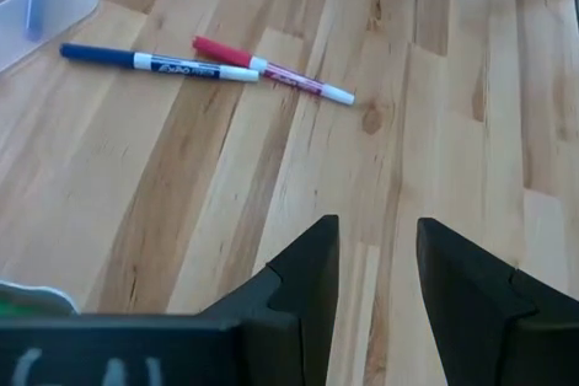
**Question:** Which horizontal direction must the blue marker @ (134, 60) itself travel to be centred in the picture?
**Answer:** Right

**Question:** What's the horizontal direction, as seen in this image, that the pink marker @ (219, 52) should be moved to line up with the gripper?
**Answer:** Right

